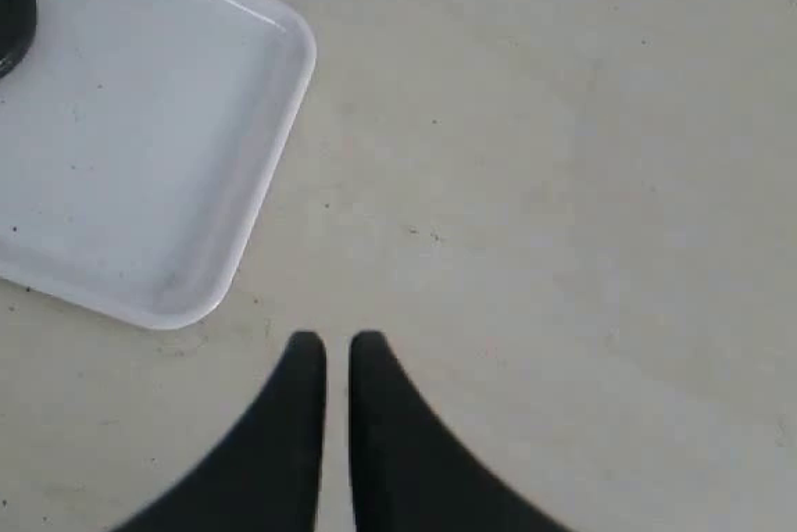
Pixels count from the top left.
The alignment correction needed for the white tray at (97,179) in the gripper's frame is 12 centimetres to the left and 4 centimetres down.
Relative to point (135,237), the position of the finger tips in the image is lower.
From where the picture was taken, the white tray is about 34 centimetres away.
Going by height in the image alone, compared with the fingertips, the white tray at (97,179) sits higher.
